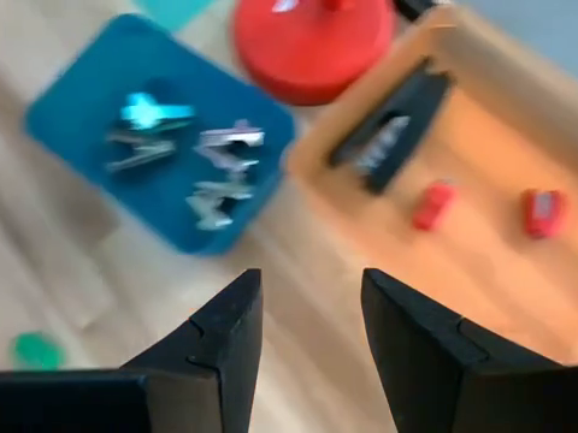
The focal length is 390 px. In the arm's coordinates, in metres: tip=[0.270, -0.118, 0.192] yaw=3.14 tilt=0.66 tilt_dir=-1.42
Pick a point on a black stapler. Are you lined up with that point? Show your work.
Black stapler: pixel (388, 125)
Going straight down, the gripper lands at: (325, 315)
Offset right in the picture: about 0.054 m
Offset up in the picture: about 0.144 m
Picture right, in the arm's axes = (cos(yaw), sin(yaw)) = (cos(3.14), sin(3.14)) = (-1.000, 0.002)
Picture up, in the arm's axes = (-sin(yaw), cos(yaw)) = (-0.002, -1.000)
Move = offset right * picture right + offset up * picture up = 0.054 * (-1.000, 0.002) + 0.144 * (-0.002, -1.000) = (-0.054, -0.144) m
Target = tip + move = (0.270, -0.118) + (-0.054, -0.144) = (0.216, -0.262) m
Length of the move = sqrt((-0.054)^2 + (-0.144)^2) = 0.154 m
Lined up (within 0.02 m)? 0.154 >= 0.02, so no
